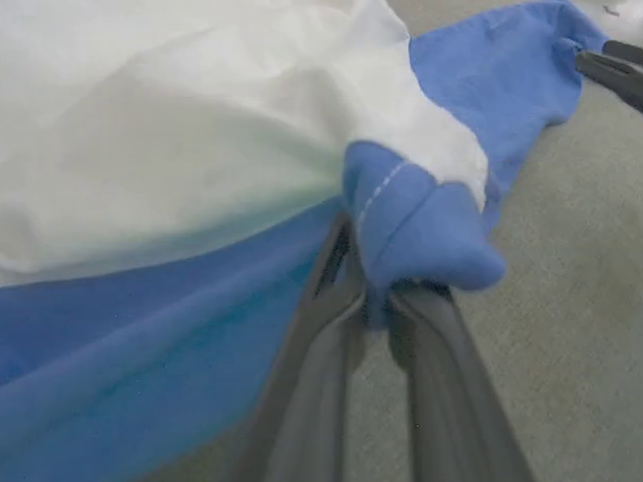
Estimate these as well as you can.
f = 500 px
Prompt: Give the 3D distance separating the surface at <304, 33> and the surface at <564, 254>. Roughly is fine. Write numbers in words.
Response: Nineteen centimetres.

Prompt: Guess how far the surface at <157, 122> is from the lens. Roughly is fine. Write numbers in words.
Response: Nineteen centimetres.

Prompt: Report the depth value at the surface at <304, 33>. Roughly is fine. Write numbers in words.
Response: Twenty-six centimetres.

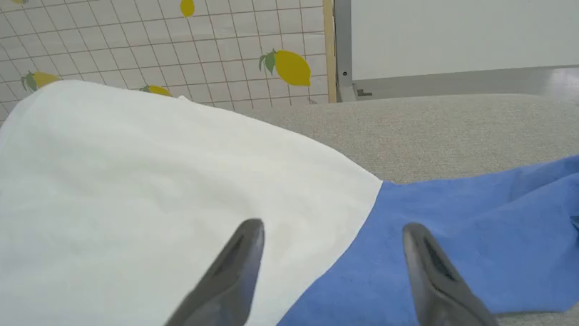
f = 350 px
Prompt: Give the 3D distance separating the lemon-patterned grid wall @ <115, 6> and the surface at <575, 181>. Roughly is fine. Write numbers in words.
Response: Eighty-six centimetres.

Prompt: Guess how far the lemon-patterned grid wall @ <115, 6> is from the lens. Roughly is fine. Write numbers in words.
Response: Seventy-nine centimetres.

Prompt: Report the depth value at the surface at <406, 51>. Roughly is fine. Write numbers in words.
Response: Ninety-eight centimetres.

